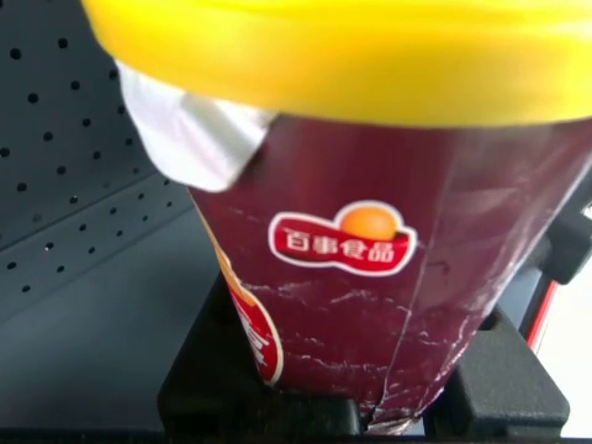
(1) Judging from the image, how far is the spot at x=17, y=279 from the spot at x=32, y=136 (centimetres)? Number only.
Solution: 9.9
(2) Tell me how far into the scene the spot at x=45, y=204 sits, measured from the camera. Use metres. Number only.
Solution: 0.261
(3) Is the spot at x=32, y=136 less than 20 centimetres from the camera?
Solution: No
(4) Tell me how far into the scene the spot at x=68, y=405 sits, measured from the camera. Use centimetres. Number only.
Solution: 23.8
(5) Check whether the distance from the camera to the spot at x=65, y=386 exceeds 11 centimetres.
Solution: Yes
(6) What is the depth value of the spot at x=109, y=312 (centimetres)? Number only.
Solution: 28.7
